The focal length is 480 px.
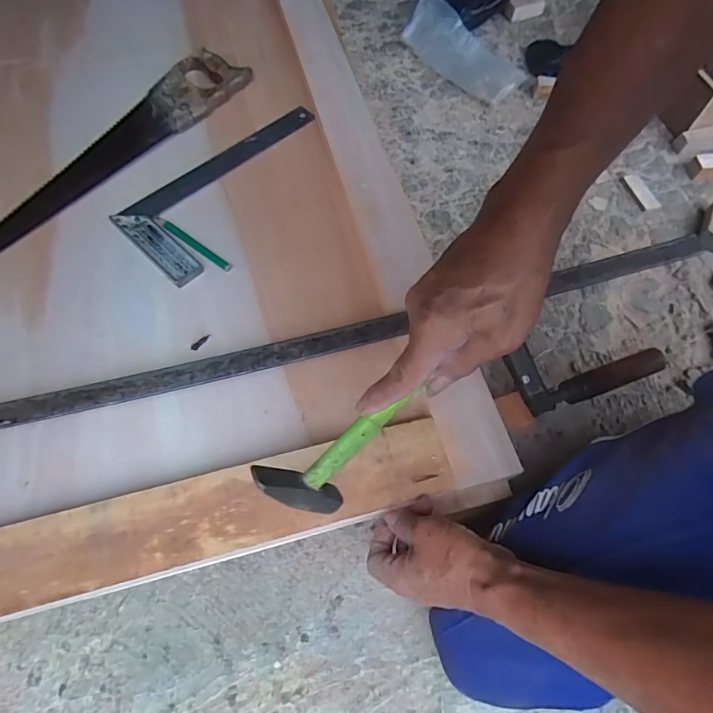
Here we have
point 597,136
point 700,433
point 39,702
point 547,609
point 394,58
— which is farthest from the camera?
point 394,58

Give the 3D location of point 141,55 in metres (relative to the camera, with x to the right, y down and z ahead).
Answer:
(-0.372, -0.522, 0.829)

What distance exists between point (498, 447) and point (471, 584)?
0.573 ft

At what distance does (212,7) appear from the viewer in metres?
0.887

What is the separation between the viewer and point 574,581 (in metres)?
0.311

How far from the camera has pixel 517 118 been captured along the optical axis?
89.4 centimetres

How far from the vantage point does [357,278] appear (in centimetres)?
61.5

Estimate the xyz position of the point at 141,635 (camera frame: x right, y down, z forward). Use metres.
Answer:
(-0.220, 0.286, 0.490)

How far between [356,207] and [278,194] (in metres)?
0.116

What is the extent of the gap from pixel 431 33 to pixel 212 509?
3.159ft

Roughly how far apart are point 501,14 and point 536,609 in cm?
115.0

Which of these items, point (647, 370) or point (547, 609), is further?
point (647, 370)

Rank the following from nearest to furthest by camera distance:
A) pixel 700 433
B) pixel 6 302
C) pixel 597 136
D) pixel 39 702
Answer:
pixel 597 136, pixel 700 433, pixel 39 702, pixel 6 302

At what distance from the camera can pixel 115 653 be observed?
1.582 ft

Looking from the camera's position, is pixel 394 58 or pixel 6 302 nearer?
pixel 6 302

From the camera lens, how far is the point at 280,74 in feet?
2.733

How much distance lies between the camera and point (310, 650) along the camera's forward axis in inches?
19.11

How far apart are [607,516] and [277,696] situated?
356mm

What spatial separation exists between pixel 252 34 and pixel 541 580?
0.950 meters

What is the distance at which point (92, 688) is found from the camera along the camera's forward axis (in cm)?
46.8

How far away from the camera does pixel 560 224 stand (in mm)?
274

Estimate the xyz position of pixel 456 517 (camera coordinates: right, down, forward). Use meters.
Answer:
(0.104, 0.166, 0.493)
